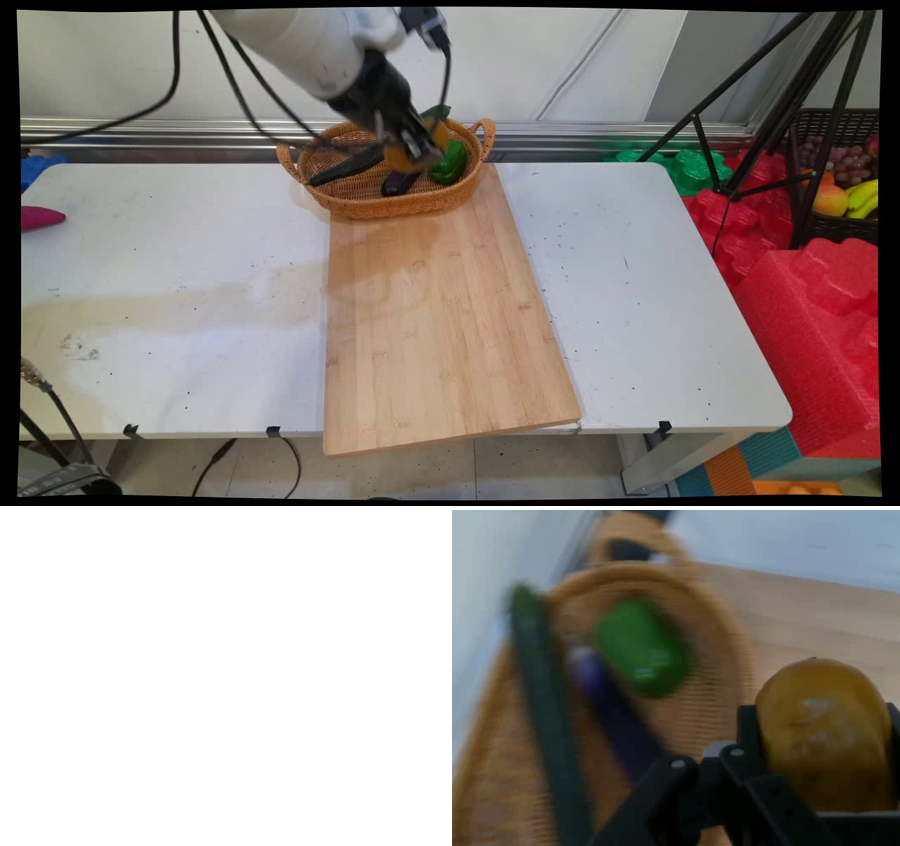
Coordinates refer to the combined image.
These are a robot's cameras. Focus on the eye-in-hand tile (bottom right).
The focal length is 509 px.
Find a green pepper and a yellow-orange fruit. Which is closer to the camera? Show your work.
Green pepper: pixel (640, 646), depth ≈ 43.4 cm
Yellow-orange fruit: pixel (826, 731), depth ≈ 14.5 cm
Comparison: 14.5 < 43.4
Closer: yellow-orange fruit
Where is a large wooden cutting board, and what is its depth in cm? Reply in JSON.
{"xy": [856, 626], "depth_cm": 46.4}
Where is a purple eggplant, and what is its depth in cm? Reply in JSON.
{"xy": [612, 711], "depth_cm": 47.8}
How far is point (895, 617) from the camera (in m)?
0.457
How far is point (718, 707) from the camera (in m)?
0.457
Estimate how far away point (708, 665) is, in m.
0.466
